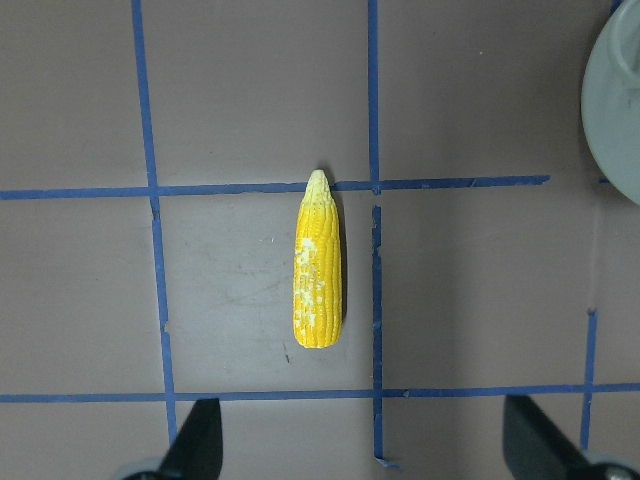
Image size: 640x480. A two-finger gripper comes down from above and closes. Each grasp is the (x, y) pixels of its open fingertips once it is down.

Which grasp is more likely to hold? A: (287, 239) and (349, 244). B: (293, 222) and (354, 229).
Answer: A

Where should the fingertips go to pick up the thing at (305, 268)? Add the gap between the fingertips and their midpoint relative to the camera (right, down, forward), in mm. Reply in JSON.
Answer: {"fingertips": [[285, 257], [349, 256]], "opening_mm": 67, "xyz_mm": [-11, 20, 490]}

